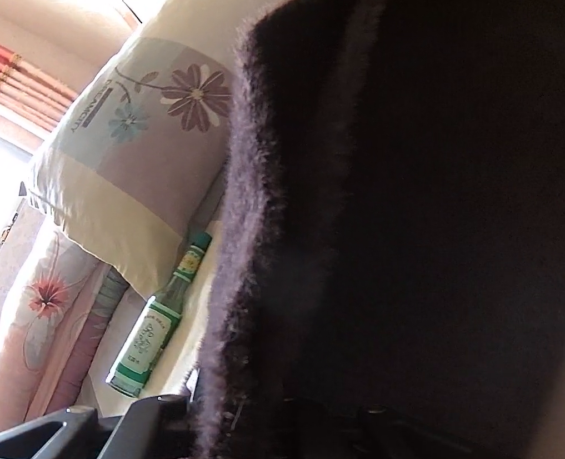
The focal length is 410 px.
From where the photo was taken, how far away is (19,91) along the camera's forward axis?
75.86 inches

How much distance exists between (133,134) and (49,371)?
485mm

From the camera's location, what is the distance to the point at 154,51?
58.7 centimetres

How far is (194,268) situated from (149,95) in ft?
0.861

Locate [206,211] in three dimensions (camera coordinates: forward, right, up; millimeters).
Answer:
(588, -107, 26)

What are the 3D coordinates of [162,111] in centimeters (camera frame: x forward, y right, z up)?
(55.6, -16.5, 17.1)

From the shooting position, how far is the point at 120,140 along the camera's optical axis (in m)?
0.552

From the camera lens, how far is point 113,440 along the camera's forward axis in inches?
2.85

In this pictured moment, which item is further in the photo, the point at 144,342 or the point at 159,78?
the point at 159,78

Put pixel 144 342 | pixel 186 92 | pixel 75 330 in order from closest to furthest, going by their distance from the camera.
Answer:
pixel 144 342 < pixel 186 92 < pixel 75 330

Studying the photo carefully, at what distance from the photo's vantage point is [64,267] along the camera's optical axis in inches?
26.56

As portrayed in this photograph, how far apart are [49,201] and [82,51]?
1999mm

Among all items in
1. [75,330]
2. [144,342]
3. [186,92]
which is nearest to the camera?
[144,342]

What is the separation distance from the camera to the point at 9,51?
188.2 centimetres

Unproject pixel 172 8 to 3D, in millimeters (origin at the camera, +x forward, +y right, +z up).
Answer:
(620, -172, 385)

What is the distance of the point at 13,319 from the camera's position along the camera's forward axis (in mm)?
646

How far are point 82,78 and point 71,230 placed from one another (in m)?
2.057

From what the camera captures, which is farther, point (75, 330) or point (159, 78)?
point (75, 330)

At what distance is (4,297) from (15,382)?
1743mm

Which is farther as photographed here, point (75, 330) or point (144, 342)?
point (75, 330)

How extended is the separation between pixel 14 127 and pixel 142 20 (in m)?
1.161

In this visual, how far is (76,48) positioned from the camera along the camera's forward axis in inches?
82.21

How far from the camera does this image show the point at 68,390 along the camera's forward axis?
698 millimetres
